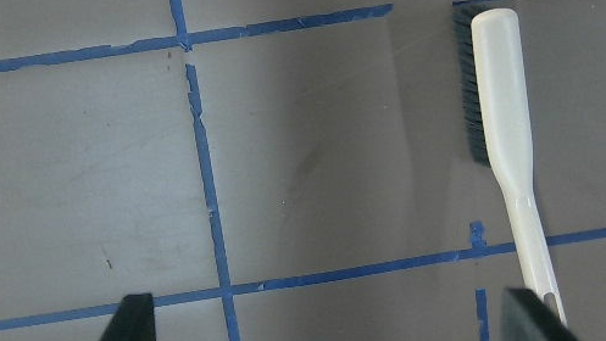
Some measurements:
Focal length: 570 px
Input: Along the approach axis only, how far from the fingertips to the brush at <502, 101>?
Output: 11.8 in
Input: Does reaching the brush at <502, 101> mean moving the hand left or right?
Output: Right
